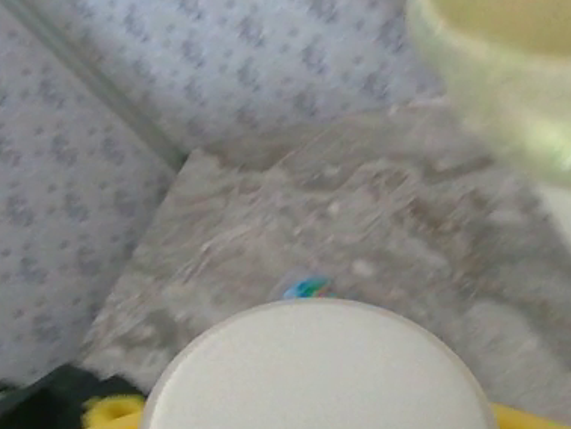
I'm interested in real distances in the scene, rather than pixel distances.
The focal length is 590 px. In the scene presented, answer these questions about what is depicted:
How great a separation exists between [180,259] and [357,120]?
1.019ft

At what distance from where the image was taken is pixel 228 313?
698 millimetres

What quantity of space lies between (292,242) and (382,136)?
17.5 centimetres

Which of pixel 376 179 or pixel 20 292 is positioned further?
pixel 20 292

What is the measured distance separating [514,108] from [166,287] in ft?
2.122

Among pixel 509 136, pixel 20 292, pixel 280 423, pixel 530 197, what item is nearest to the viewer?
pixel 280 423

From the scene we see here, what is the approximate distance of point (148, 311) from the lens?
0.796 meters

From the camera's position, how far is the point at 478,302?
0.512m

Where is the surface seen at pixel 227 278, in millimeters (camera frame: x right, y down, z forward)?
(-72, 80, 742)

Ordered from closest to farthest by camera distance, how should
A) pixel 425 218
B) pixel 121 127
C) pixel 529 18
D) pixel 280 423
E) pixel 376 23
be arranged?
pixel 280 423, pixel 529 18, pixel 425 218, pixel 376 23, pixel 121 127

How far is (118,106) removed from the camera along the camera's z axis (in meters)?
0.967

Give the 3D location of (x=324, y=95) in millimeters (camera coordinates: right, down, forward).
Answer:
(53, -162, 803)

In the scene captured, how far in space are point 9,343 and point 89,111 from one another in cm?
36.9

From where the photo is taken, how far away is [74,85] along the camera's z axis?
0.926m

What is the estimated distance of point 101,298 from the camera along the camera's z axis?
941mm

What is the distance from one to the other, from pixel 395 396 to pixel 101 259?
3.044 feet

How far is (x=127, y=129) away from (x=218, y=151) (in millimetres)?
164

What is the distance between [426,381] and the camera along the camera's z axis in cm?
6.9

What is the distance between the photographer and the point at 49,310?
34.32 inches

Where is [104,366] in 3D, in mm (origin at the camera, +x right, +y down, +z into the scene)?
(-234, 197, 775)

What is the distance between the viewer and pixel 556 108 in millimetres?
209

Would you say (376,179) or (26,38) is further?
(26,38)

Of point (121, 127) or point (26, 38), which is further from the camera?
point (121, 127)
